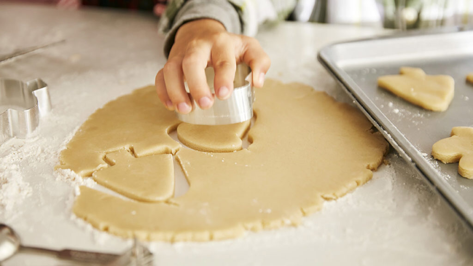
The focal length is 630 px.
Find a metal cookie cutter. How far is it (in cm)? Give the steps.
Position in the image: (228, 105)
Edges: (188, 122), (251, 84)
Size in pixels = sqrt((251 - 188)^2 + (122 - 84)^2) = 74 px
True size ≈ 6.5 cm
Distance from the camera = focal length * true size / size in pixels = 630 * 6.5 / 74 = 55.3 cm
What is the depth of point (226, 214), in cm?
47.8
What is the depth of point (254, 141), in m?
0.561
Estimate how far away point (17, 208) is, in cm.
49.5
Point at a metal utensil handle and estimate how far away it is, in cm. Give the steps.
Position in the image: (74, 254)
Edges: (20, 249), (115, 259)
Size in pixels = sqrt((115 - 20)^2 + (259 - 249)^2) = 96 px
True size ≈ 6.6 cm
Distance from the camera = focal length * true size / size in pixels = 630 * 6.6 / 96 = 43.3 cm
